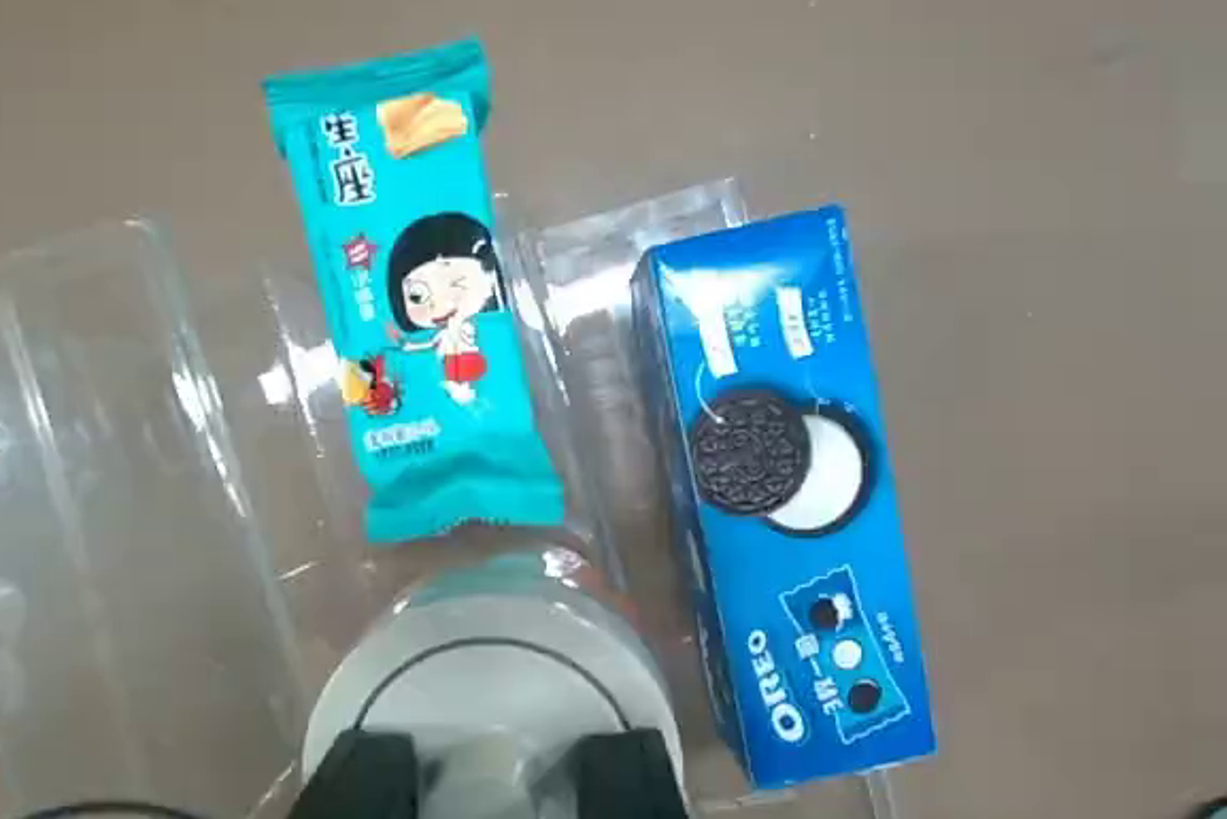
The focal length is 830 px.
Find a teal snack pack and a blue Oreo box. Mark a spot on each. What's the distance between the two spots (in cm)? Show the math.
Teal snack pack: at (379, 137), depth ≈ 20.1 cm
Blue Oreo box: at (762, 392), depth ≈ 24.9 cm
Offset across the image ≈ 12.0 cm
Depth offset = 24.9 - 20.1 = 4.8 cm
Total distance = √(offset across the image² + depth offset²) = √(12.0² + 4.8²) = 12.9 cm
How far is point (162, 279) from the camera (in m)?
0.323
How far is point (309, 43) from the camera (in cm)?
31.5
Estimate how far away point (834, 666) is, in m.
0.258
